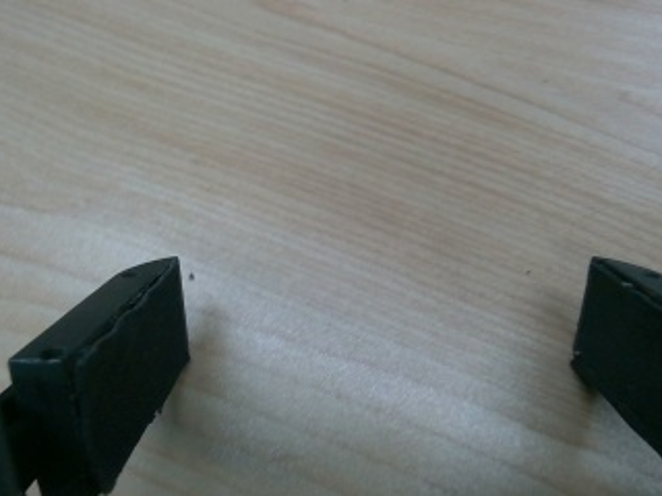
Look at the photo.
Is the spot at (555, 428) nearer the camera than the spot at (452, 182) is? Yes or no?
Yes

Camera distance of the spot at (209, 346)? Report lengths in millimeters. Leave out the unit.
100

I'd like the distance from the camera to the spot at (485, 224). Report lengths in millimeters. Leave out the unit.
110

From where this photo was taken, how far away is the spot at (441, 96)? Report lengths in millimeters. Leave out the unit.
127

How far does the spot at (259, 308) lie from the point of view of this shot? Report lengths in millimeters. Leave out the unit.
103

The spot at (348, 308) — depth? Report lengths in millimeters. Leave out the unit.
102

